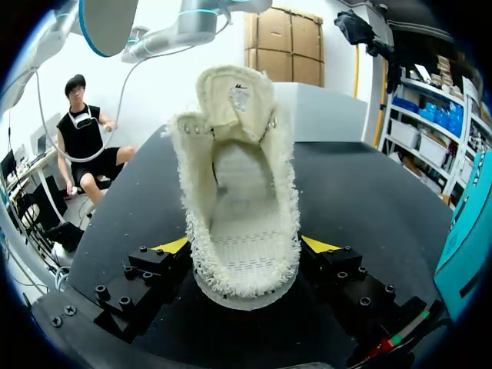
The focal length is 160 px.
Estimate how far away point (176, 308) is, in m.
0.079
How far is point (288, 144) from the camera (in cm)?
11.4
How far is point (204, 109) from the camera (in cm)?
14.8
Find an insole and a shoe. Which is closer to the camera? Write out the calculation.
Insole: pixel (244, 227), depth: about 12.4 cm
Shoe: pixel (233, 146), depth: about 17.3 cm
Depths: 12.4 < 17.3
Closer to the camera: insole
